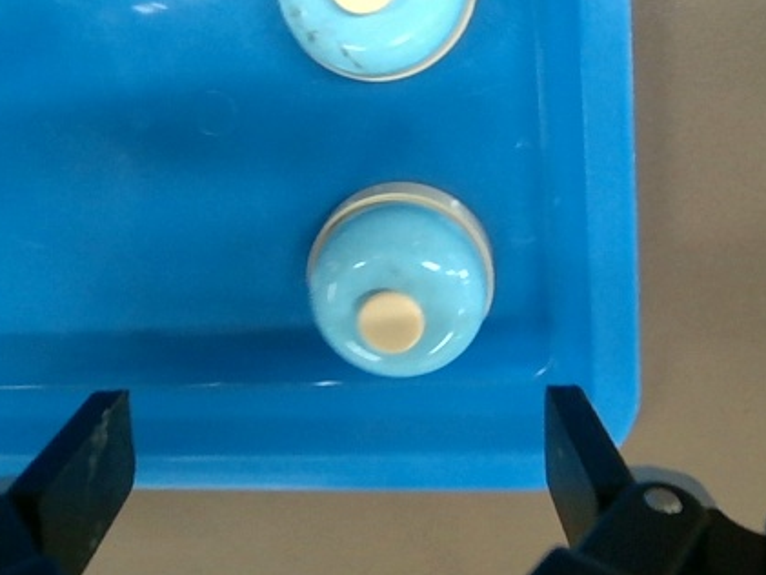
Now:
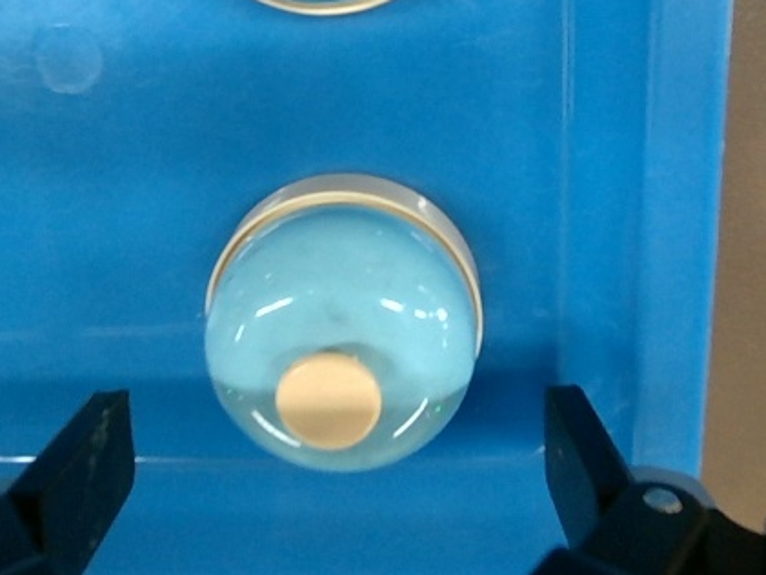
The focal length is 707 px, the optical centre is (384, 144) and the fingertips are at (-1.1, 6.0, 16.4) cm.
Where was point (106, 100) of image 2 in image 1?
[240, 137]
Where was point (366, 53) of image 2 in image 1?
[409, 101]
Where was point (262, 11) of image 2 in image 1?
[341, 77]
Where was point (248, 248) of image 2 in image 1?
[335, 231]
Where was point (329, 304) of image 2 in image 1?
[389, 264]
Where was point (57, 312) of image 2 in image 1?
[207, 280]
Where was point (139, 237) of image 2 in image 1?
[261, 228]
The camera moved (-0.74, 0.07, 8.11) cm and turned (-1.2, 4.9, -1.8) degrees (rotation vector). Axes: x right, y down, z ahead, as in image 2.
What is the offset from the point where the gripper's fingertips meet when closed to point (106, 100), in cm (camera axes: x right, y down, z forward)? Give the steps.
In image 1: (240, 137)
Lens distortion: small
Without the rotation = (240, 137) rotated by (1.2, -4.9, 1.8) degrees = (176, 116)
Parallax in x = 176 − 106 = 70 px
Pixels from centre = 176 − 384 = -208 px
Depth = (focal length × move right − pixels from centre × move ahead) / parallax = (707 × (-0.74) − (-208) × 8.11) / 70 = (-523.18 − (-1686.88)) / 70 = 1163.7 / 70 = 16.6 cm
Right of the camera = (x − centre x) × depth / focal length = (106 − 384) × 16.6 / 707 = -6.5 cm
Down from the camera = (y − centre y) × depth / focal length = (100 − 144) × 16.6 / 707 = -1.0 cm
Offset = (right, down, depth) − fingertips = (-6.5, -1.0, 16.6) − (-1.1, 6.0, 16.4) = (-5.4, -7.0, 0.2) cm
Is that point where the fingertips would close? no
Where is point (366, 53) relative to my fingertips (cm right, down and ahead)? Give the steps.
In image 1: (409, 101)
Lens distortion: small
Without the rotation = (409, 101) rotated by (1.2, -4.9, 1.8) degrees = (350, 86)
Parallax in y = 86 − 53 = 33 px
Pixels from centre = 86 − 144 = -58 px
Depth = (focal length × move down − pixels from centre × move ahead) / parallax = (707 × 0.07 − (-58) × 8.11) / 33 = (49.49 − (-470.38)) / 33 = 519.87 / 33 = 15.8 cm
Right of the camera = (x − centre x) × depth / focal length = (366 − 384) × 15.8 / 707 = -0.4 cm
Down from the camera = (y − centre y) × depth / focal length = (53 − 144) × 15.8 / 707 = -2.0 cm
Offset = (right, down, depth) − fingertips = (-0.4, -2.0, 15.8) − (-1.1, 6.0, 16.4) = (0.7, -8.0, -0.6) cm
Is that point where the fingertips would close? no
